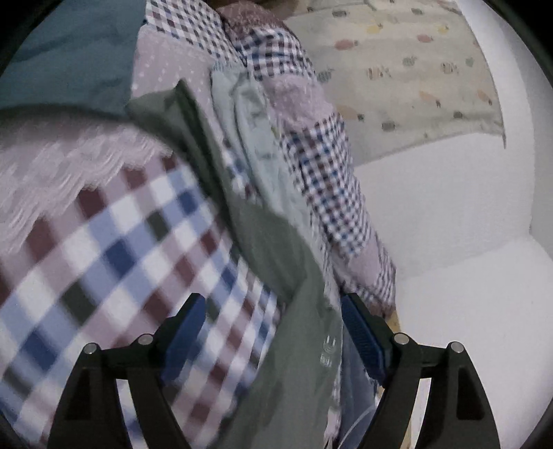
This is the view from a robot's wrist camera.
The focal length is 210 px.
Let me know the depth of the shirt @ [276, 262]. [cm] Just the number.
39.4
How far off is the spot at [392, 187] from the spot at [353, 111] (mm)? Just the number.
560
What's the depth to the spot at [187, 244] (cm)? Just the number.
19.9
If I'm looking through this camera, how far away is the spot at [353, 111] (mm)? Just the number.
1046
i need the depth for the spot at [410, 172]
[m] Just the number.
1.156
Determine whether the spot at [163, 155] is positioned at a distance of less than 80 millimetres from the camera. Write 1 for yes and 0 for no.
0
